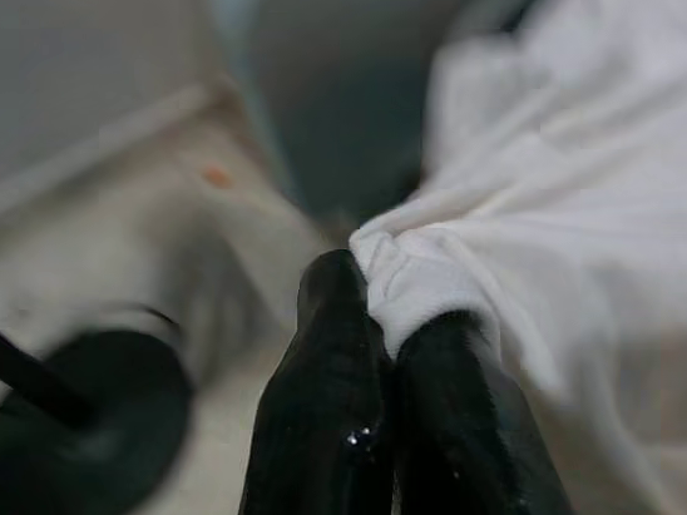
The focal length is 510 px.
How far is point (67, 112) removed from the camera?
2.999ft

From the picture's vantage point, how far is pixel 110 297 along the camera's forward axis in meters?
0.88

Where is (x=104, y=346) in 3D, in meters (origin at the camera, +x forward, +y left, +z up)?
(0.819, 0.388, -0.145)

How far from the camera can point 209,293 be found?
0.88 m

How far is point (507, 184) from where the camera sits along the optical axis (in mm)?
126

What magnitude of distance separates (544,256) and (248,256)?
2.845 ft

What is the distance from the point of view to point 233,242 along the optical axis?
3.188 feet

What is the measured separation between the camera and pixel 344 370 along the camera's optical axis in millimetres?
60

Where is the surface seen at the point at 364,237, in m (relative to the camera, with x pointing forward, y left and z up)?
(0.097, -0.004, 0.004)

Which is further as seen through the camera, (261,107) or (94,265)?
(94,265)

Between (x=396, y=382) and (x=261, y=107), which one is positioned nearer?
(x=396, y=382)

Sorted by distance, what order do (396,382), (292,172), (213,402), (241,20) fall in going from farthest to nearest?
(213,402)
(292,172)
(241,20)
(396,382)

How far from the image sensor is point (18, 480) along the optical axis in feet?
2.66

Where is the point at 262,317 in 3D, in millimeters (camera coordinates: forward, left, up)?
(862, 138, -103)

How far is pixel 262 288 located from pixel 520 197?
31.48 inches

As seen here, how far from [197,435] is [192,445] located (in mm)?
16

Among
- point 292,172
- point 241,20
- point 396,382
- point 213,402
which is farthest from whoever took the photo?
point 213,402

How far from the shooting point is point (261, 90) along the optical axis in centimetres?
26.8

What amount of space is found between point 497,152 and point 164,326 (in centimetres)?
80.4

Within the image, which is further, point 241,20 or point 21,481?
point 21,481

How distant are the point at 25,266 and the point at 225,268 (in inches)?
13.48

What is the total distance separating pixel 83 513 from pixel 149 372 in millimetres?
239

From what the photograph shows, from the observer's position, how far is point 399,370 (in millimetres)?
65
